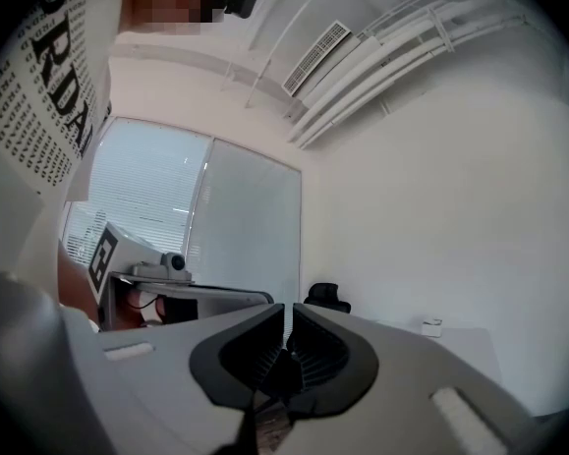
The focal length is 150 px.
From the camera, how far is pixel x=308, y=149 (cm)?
Roughly 213.0 centimetres.
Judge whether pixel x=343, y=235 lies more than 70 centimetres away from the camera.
Yes.
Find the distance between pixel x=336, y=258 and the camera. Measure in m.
Roughly 1.643 metres.
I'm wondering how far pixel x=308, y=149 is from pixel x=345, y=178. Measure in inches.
Roughly 32.4 inches.
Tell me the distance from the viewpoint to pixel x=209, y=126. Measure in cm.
Roughly 143.1 centimetres.
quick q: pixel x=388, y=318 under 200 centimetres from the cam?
Yes.
